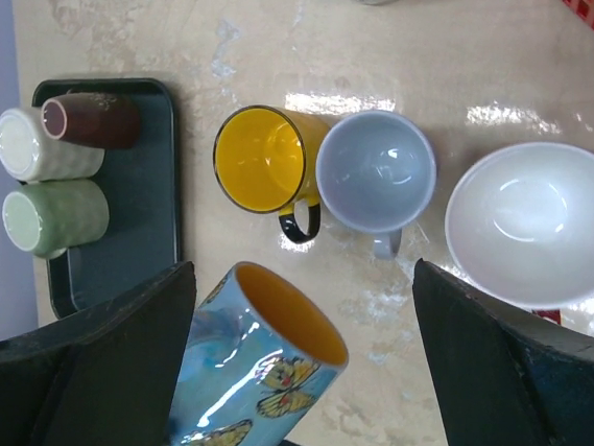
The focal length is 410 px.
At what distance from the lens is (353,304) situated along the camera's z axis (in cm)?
41.6

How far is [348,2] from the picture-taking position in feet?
1.192

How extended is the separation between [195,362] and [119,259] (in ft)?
1.346

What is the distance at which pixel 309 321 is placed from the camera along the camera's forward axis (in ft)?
0.787

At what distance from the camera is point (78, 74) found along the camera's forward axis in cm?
52.5

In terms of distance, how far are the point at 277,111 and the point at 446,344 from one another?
0.799 ft

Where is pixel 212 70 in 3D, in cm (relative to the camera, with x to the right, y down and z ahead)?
(-9.0, -16.2, 43.7)

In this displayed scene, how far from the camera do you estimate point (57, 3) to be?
20.39 inches

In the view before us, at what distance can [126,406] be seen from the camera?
0.315 ft

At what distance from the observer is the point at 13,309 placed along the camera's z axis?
2.176ft

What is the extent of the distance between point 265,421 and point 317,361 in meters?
0.039

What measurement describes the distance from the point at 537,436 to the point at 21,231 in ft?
1.824

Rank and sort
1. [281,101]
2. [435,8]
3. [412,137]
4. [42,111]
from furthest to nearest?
[42,111], [281,101], [435,8], [412,137]

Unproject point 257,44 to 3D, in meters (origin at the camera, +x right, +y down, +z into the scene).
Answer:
(-0.040, -0.179, 0.410)

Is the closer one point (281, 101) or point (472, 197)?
point (472, 197)

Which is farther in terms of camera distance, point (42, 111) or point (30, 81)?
point (30, 81)

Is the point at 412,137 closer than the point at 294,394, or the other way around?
the point at 294,394

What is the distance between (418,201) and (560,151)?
9.3 centimetres

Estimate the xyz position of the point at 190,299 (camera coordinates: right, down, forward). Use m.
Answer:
(-0.037, 0.027, 0.145)

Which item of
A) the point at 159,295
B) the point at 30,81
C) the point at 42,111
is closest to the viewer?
the point at 159,295

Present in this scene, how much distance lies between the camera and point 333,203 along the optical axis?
0.305 m

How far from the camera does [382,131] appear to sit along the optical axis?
1.004ft

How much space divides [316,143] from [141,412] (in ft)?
0.861
